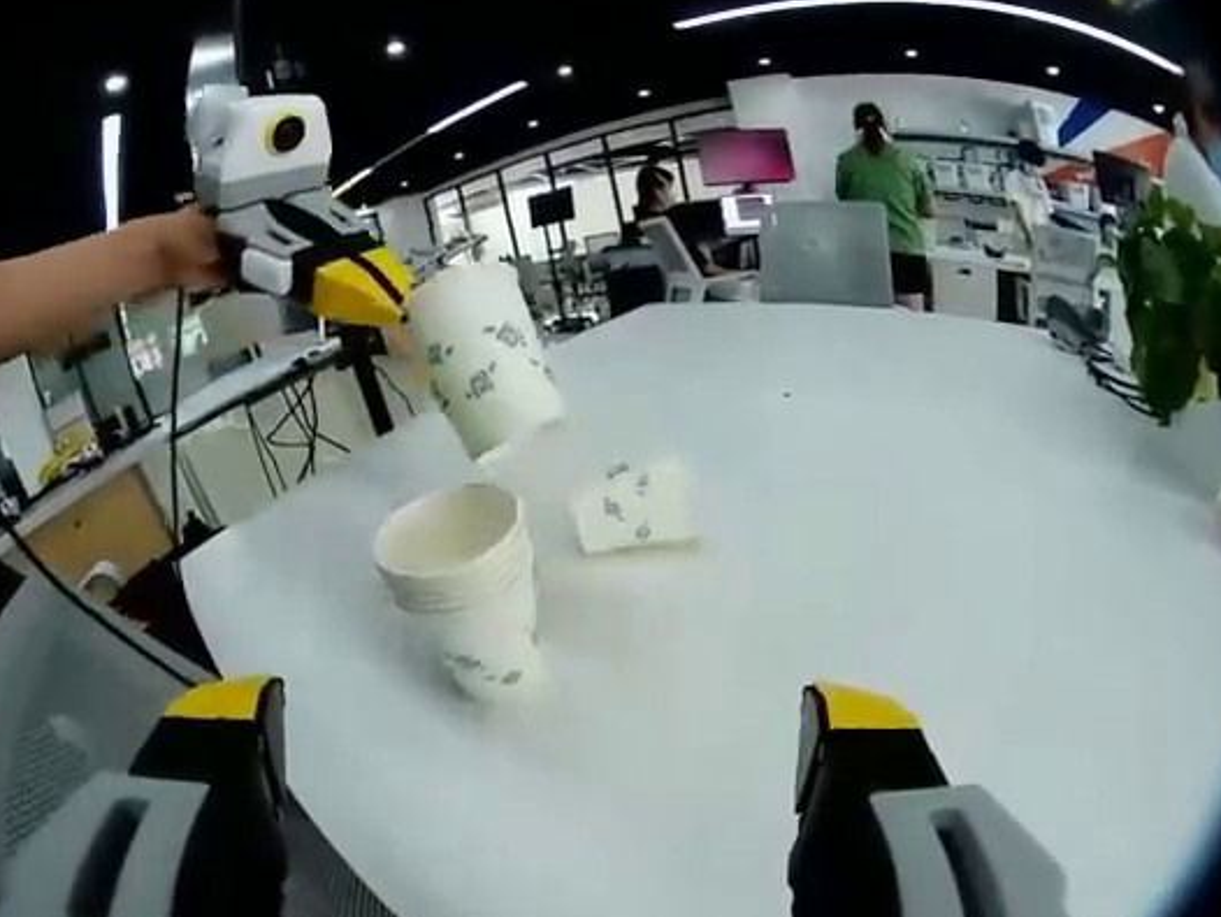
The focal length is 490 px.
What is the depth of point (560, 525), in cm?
39.9
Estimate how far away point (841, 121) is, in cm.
319.2
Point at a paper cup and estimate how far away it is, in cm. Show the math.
Pixel: (637, 507)
Endpoints: (571, 512), (689, 497)
Size in pixels = sqrt((689 - 571)^2 + (512 - 497)^2) = 119 px
True size ≈ 8.8 cm
Distance from the camera = focal length * true size / size in pixels = 490 * 8.8 / 119 = 36.2 cm
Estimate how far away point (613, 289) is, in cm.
433.0
